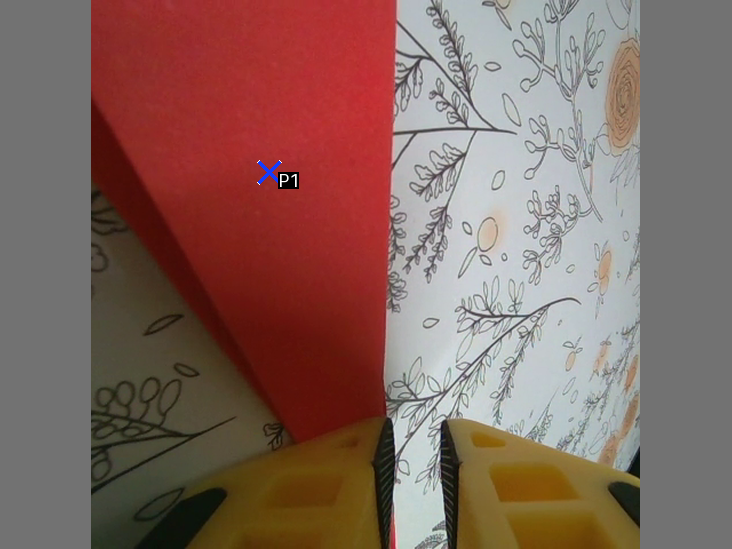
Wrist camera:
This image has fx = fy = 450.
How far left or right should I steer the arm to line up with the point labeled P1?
Left by 21 millimeters

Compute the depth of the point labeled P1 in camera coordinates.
~61 millimeters

